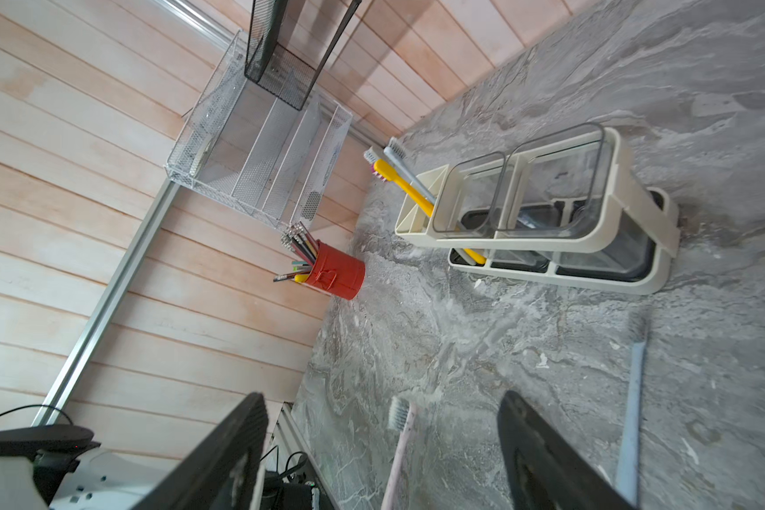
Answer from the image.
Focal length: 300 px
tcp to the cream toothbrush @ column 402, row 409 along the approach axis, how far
about 20.8 centimetres
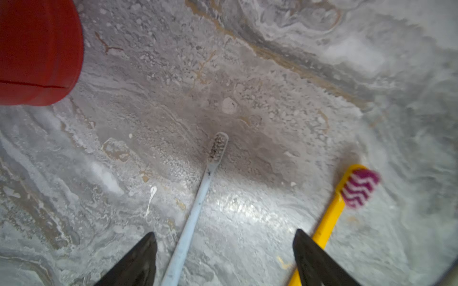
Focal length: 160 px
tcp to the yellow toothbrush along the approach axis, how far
about 1.4 centimetres
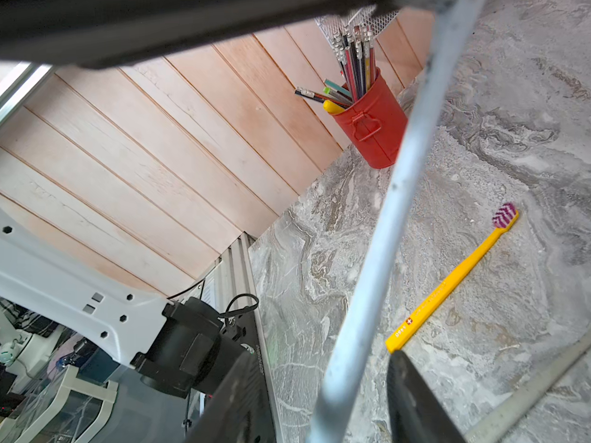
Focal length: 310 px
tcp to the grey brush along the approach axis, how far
about 6.5 centimetres
